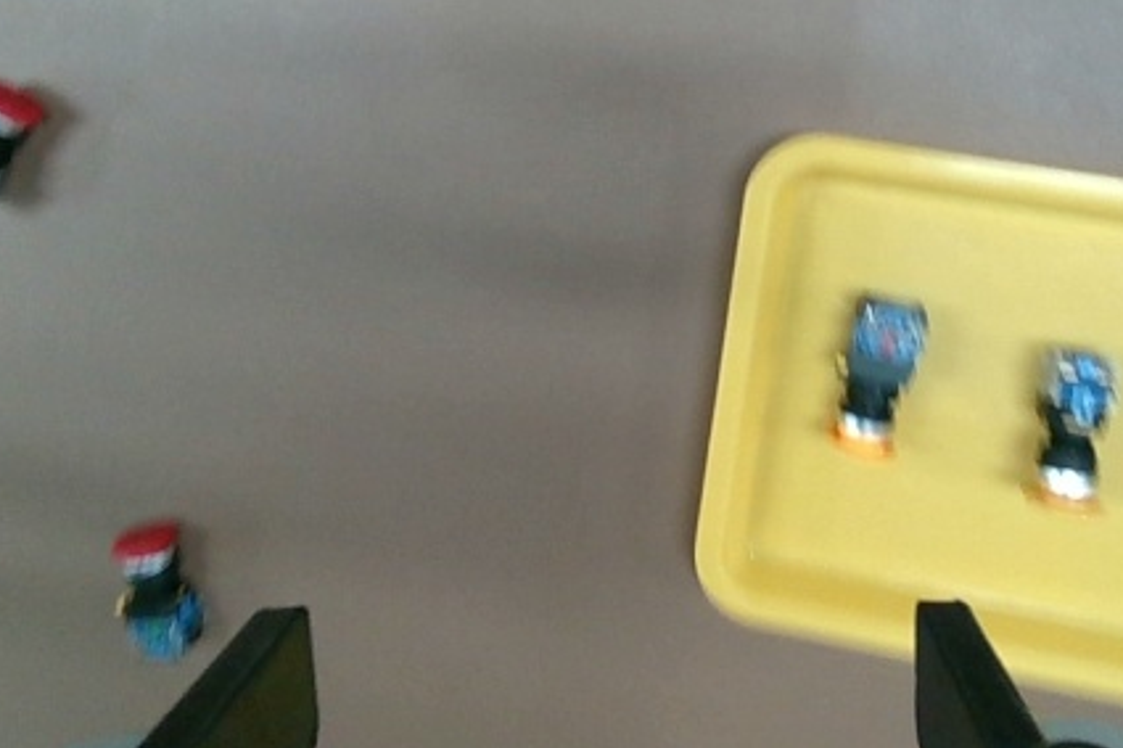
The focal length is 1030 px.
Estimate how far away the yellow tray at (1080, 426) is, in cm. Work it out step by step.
Real size ≈ 26.3 cm
Endpoints: (1043, 682), (1117, 179)
Size in pixels = √((1117 − 1043)² + (682 − 179)²) = 508 px
Distance = focal length × real size ÷ size in pixels = 1030 × 26.3 ÷ 508 = 53.3 cm
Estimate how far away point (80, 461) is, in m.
0.65
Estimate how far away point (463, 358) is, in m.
0.58
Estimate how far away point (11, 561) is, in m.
0.67
